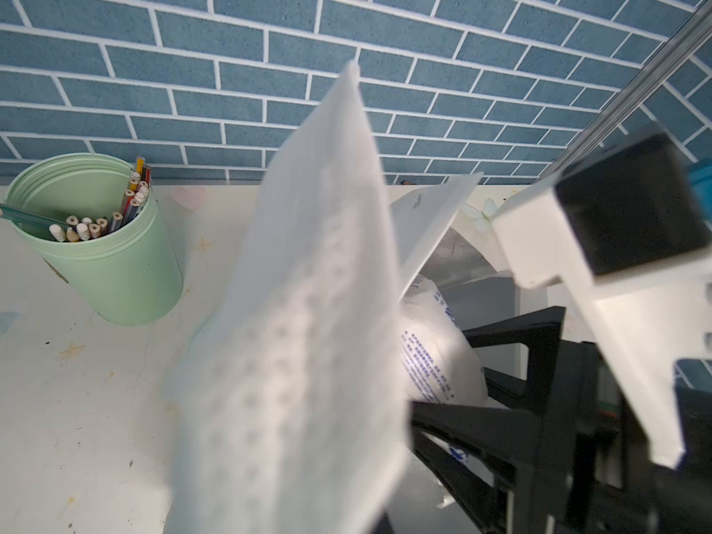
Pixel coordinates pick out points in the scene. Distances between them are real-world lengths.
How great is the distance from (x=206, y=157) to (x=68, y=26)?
0.193 meters

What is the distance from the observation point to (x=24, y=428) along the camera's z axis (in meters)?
0.289

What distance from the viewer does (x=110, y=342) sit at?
1.150ft

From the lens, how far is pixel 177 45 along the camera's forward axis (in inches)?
14.26

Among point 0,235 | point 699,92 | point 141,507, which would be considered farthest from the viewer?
point 699,92

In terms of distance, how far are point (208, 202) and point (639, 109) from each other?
0.861 m

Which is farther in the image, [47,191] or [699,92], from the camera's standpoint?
[699,92]

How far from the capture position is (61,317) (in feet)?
1.150

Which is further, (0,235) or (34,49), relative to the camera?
(0,235)

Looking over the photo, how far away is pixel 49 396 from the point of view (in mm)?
308

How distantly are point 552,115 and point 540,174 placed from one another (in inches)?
7.76

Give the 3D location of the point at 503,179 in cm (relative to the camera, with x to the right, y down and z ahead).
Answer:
(37.2, -20.6, 78.9)

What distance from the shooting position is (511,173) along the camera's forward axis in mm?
782

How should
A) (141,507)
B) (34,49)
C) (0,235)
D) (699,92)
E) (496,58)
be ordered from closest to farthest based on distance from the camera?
(141,507)
(34,49)
(0,235)
(496,58)
(699,92)

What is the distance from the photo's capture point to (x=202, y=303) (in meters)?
0.406

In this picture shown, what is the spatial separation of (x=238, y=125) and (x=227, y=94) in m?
0.045

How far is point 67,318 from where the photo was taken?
35.2 cm

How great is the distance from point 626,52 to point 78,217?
34.97 inches

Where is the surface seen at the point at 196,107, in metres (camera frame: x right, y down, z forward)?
(-0.225, -0.206, 0.423)

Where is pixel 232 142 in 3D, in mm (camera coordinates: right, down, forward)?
(-200, -184, 482)

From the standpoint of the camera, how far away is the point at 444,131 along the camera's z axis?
604mm

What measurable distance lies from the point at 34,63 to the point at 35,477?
1.342ft

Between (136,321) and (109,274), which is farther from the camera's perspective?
(136,321)
